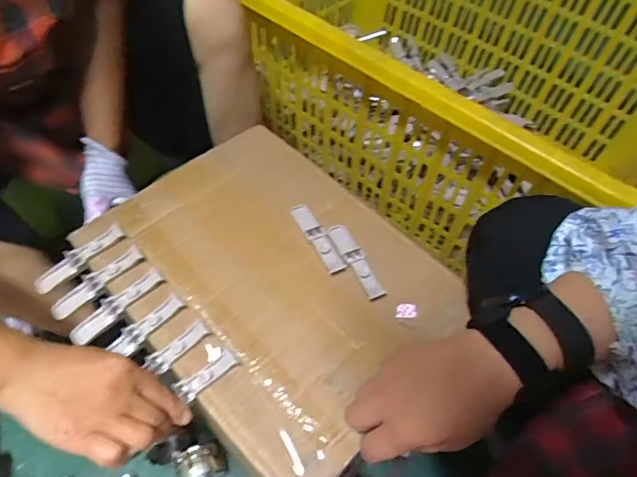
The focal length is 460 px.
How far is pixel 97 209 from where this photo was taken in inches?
23.17

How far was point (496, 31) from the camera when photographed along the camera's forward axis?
3.331ft

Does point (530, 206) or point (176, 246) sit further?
point (176, 246)

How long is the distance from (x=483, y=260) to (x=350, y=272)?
13.7 cm

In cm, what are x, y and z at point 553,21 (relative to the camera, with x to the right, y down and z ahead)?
(47.4, -43.8, 93.5)

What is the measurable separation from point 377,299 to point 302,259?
0.303ft

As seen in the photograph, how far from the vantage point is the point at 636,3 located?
80.3 cm

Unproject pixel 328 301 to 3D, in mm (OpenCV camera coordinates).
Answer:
(10, 65, 477)

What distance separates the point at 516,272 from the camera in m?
0.473

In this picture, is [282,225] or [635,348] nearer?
[635,348]

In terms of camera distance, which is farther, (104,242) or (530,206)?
(104,242)

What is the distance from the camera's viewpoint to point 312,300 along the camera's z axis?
0.480 metres

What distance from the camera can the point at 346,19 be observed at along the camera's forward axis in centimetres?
115.2

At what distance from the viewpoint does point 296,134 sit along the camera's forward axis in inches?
34.09

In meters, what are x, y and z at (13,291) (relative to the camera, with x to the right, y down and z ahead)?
(-0.359, 0.063, 0.546)

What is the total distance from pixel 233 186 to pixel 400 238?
21.0cm

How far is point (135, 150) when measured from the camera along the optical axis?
75.2cm

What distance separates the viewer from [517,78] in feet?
3.417

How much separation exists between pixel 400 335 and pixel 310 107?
58.1 cm

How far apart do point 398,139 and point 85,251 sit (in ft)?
1.434

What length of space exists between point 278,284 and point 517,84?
84.0 cm

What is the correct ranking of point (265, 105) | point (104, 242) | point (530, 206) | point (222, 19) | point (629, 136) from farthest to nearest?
point (629, 136) → point (265, 105) → point (222, 19) → point (104, 242) → point (530, 206)

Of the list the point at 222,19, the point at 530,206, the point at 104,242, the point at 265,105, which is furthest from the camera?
the point at 265,105
